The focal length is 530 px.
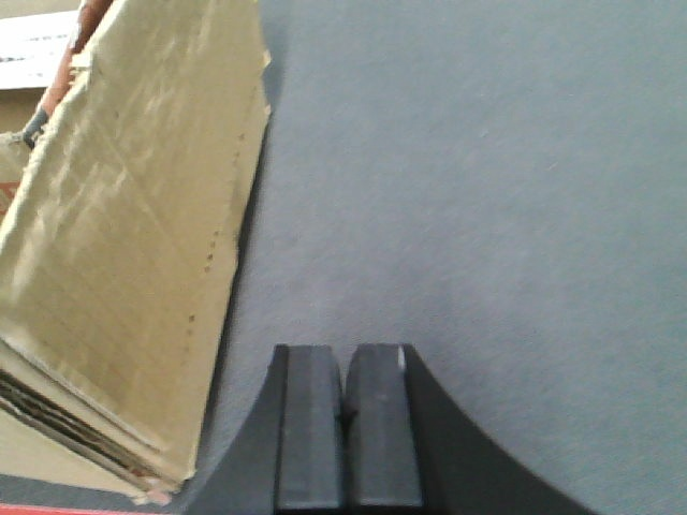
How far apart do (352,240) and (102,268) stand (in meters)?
0.23

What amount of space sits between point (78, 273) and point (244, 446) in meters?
0.12

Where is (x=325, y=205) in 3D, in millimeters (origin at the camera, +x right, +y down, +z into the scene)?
(-13, -27, 411)

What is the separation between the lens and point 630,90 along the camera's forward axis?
458 mm

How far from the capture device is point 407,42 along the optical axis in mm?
516

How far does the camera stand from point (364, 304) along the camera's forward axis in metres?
0.36

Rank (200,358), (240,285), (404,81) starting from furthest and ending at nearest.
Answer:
(404,81) > (240,285) > (200,358)

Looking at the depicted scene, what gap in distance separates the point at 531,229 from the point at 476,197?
0.05 meters

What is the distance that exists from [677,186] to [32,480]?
47.7 cm

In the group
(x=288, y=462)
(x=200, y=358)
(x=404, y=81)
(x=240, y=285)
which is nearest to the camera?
(x=288, y=462)

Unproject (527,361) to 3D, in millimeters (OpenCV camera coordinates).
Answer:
(115, 76, 332)

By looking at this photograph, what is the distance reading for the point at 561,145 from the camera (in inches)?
16.83

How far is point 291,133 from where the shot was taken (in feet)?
1.50

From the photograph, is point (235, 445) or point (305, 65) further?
point (305, 65)

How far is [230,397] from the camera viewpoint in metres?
0.33

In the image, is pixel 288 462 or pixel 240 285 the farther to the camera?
pixel 240 285

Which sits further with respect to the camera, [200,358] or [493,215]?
[493,215]

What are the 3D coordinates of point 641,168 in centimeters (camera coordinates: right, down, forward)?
(22.9, -5.5, 40.9)

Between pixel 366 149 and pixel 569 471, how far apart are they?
0.893 ft

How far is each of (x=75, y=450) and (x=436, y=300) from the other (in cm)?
23.0

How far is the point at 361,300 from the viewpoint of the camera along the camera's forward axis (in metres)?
0.36

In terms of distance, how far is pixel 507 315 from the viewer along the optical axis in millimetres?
350

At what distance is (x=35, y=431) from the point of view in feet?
0.64
